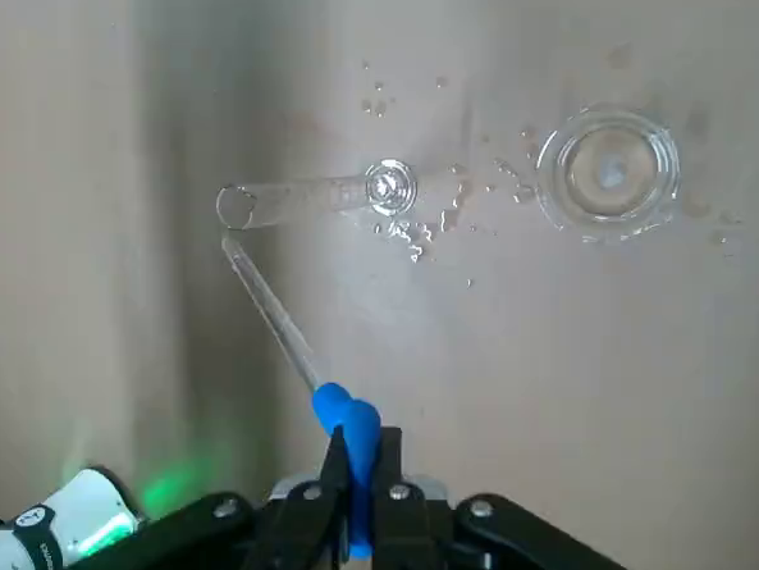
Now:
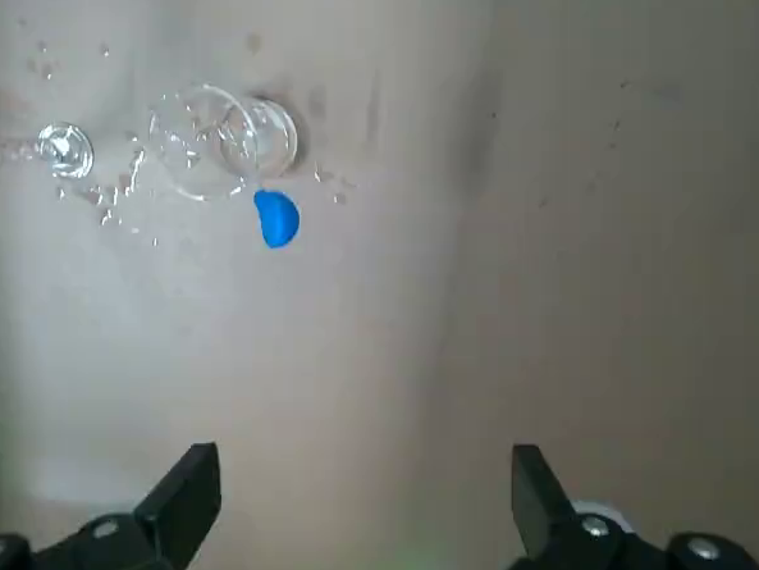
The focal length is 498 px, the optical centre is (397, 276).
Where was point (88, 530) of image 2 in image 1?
on the gripper
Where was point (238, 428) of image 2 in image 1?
[541, 496]
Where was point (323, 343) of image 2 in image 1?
[667, 413]
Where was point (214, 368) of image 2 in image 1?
[521, 425]
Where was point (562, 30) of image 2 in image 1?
out of view
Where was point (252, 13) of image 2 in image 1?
[621, 24]
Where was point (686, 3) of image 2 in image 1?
out of view
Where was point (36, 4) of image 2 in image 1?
[379, 45]
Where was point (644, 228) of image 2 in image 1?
out of view
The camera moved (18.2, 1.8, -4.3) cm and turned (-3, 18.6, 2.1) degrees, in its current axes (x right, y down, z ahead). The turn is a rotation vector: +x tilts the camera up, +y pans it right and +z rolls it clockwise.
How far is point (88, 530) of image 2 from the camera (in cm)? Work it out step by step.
Same point in image 1: it moves with the camera, so can't triangulate
Depth ~ 9.5 cm
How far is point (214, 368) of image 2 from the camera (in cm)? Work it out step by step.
Same point in image 1: (521, 425)
Lens distortion: small
Without the rotation = (521, 425) rotated by (3, -18.6, -2.1) degrees = (361, 392)
Parallax in x = 361 - 214 = 147 px
Pixels from centre = 361 - 397 = -36 px
Depth = (focal length * move right - pixels from centre * move ahead) / parallax = (498 * 18.2 - (-36) * (-4.3)) / 147 = (9063.6 - 154.8) / 147 = 8908.8 / 147 = 60.6 cm
